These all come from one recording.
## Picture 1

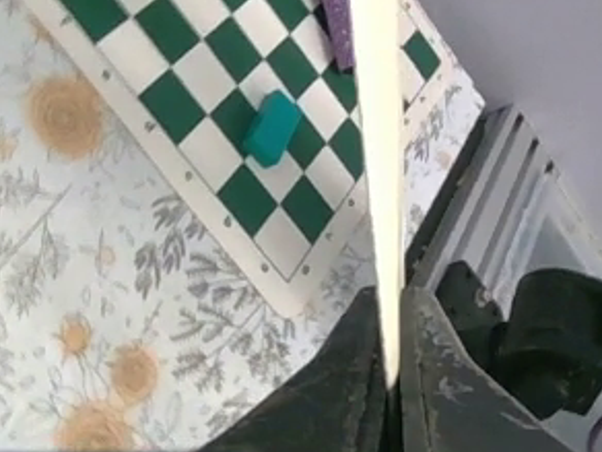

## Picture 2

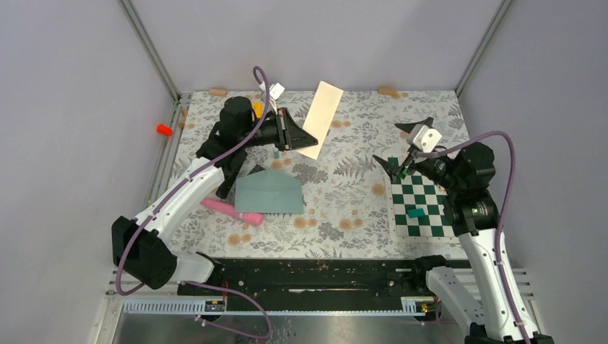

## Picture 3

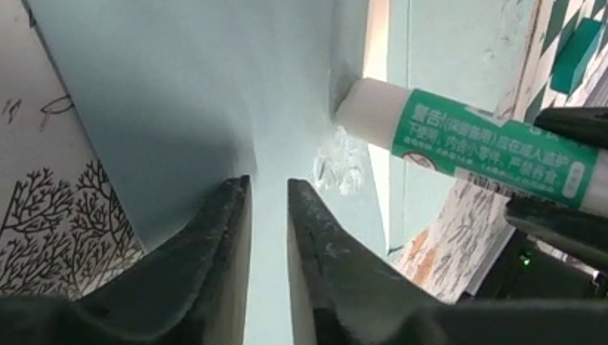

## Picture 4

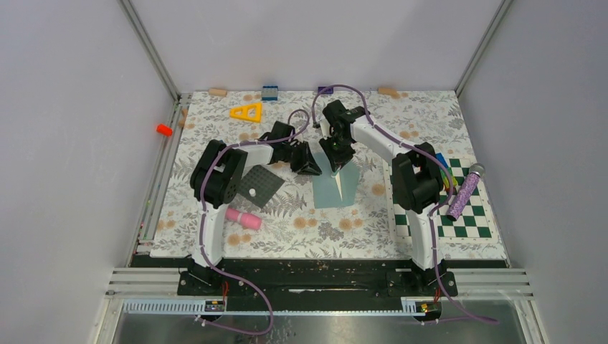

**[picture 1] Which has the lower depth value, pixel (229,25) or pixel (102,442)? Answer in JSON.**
{"answer": "pixel (102,442)"}

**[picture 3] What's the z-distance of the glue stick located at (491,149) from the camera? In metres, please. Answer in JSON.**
{"answer_m": 0.160}

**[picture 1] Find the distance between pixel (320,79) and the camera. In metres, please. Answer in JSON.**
{"answer_m": 0.651}

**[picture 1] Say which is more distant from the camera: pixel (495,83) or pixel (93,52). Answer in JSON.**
{"answer": "pixel (495,83)"}

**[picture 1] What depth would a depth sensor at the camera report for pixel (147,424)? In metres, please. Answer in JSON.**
{"answer_m": 0.480}

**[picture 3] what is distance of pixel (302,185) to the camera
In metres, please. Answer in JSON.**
{"answer_m": 0.134}

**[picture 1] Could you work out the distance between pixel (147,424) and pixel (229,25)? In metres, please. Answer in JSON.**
{"answer_m": 0.267}

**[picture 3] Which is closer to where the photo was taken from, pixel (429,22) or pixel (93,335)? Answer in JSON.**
{"answer": "pixel (93,335)"}

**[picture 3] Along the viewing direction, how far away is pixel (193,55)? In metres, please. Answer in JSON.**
{"answer_m": 0.119}

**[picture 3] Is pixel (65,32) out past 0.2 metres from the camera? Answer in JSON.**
{"answer": false}

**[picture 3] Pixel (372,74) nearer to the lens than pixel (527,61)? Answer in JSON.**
{"answer": true}

